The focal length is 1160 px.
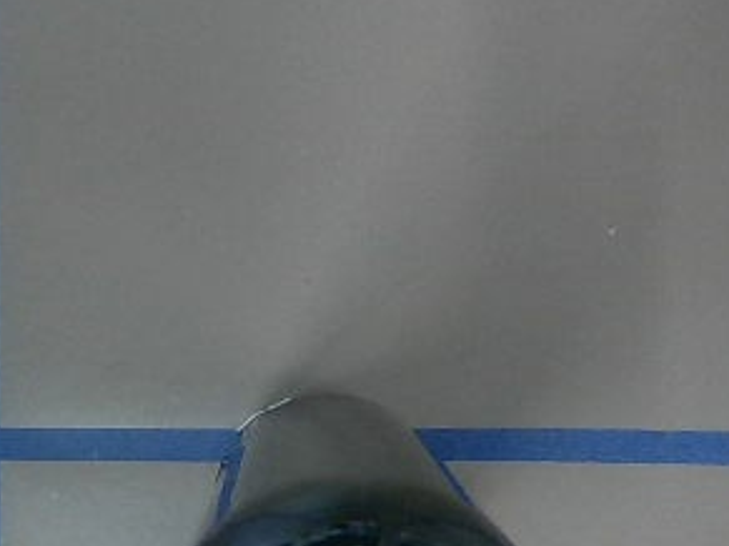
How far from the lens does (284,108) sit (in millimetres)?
342

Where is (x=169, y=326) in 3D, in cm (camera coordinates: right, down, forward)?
(-5.8, 1.6, 34.3)

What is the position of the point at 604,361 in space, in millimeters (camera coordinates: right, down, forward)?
(71, 26, 347)

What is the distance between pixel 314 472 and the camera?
22.2 centimetres

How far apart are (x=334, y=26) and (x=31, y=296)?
0.394 feet

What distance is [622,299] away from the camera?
1.137ft

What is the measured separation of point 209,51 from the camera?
34.1cm

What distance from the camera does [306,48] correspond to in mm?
342

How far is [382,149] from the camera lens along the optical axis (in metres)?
0.343

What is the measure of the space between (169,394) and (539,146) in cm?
13.2

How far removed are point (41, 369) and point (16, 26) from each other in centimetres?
10.1

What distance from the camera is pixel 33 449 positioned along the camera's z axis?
34.2cm

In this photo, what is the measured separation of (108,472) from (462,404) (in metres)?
0.108

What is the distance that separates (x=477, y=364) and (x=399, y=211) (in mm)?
51

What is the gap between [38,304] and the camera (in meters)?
0.341

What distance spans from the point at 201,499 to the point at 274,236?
0.082 m

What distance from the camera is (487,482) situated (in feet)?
1.138

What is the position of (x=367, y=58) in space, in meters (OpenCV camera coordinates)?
(0.000, -0.062, 0.342)
